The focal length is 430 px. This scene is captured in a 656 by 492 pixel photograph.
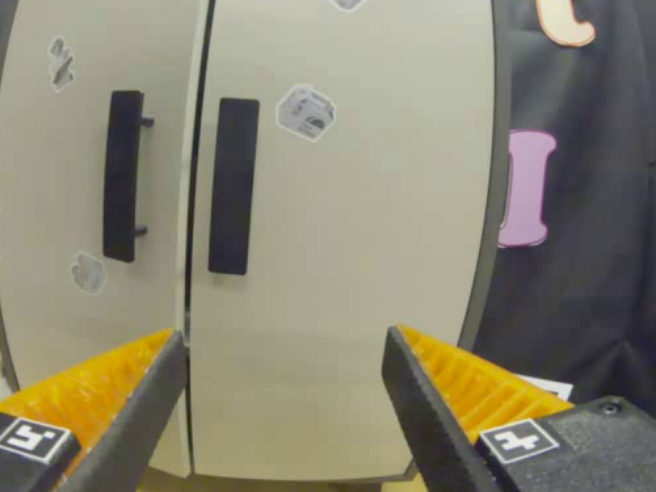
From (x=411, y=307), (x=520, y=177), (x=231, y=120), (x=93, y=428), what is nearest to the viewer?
(x=93, y=428)

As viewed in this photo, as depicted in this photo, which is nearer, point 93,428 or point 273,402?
point 93,428

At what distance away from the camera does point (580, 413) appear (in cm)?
8.3

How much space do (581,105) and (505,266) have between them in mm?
518

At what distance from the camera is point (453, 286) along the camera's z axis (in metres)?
0.338

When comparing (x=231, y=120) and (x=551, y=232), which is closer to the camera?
(x=231, y=120)

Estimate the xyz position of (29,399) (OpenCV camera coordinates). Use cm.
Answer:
(-8.0, 5.4, 8.9)

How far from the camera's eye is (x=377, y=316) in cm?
33.8

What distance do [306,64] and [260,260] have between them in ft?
0.554

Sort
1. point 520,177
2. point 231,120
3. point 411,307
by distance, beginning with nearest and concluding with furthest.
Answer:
point 231,120
point 411,307
point 520,177

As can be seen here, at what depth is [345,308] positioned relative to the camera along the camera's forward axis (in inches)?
13.09

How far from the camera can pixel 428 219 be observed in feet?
1.053

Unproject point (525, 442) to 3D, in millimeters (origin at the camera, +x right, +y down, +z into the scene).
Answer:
(45, 53, 78)

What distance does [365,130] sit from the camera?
29.8cm

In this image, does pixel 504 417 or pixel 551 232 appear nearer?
pixel 504 417

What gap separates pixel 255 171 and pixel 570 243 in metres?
1.006

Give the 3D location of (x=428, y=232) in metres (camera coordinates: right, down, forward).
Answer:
(0.079, -0.010, 0.324)

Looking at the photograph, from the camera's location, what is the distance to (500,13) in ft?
0.911

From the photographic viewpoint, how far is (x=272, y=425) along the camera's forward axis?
0.363m

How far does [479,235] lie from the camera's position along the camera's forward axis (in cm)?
32.8

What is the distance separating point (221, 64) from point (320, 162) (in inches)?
4.31

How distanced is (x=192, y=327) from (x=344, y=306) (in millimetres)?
122

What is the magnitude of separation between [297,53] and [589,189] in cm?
99.3
